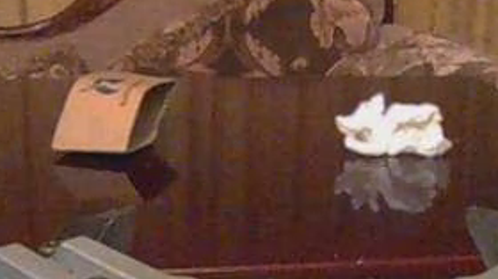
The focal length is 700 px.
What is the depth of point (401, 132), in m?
0.505
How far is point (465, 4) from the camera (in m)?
2.628
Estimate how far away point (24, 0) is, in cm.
238.7
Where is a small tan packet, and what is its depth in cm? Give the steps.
Location: (112, 109)
Edges: (63, 111), (162, 111)
Size in pixels = 162 - 63 = 99 px
Actual size ≈ 7.6 cm
Depth = focal length * actual size / size in pixels = 700 * 7.6 / 99 = 53.7 cm
